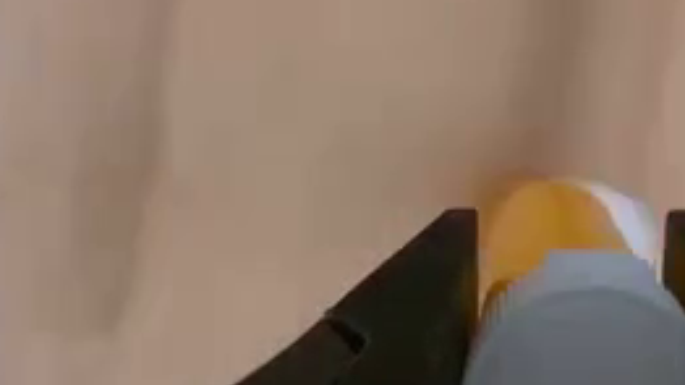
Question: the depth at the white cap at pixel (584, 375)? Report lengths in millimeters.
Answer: 86

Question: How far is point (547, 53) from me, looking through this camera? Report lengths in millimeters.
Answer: 294

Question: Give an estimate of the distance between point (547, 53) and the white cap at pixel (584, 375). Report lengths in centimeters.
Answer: 22.4

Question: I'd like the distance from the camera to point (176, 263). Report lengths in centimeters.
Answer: 29.7

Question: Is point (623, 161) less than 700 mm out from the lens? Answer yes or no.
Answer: Yes

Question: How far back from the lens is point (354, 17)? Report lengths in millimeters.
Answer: 290

